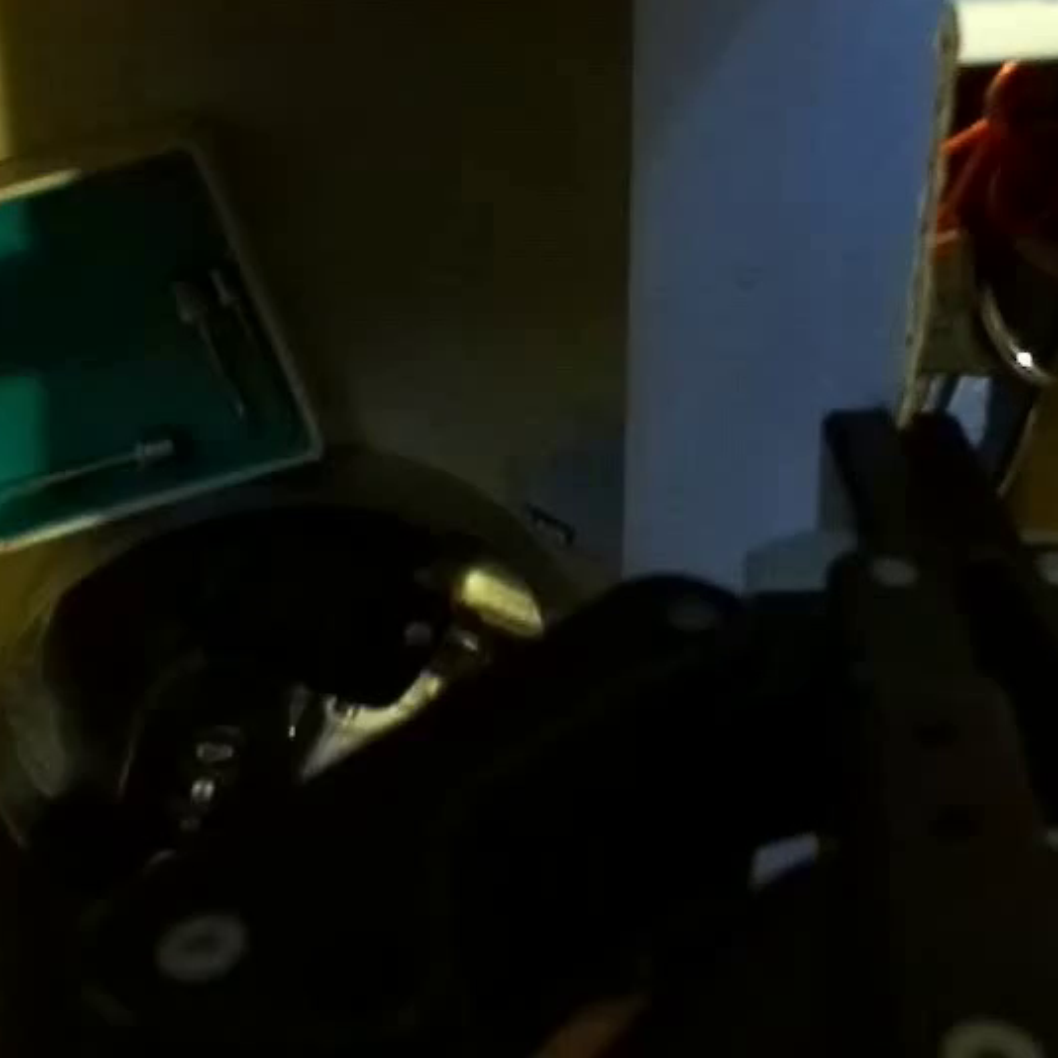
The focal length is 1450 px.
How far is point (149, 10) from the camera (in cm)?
25.9
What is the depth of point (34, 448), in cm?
28.8
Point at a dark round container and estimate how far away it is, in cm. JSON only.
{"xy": [242, 680], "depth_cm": 31.4}
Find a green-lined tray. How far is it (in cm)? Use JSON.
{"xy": [64, 325], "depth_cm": 27.8}
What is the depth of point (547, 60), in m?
0.28
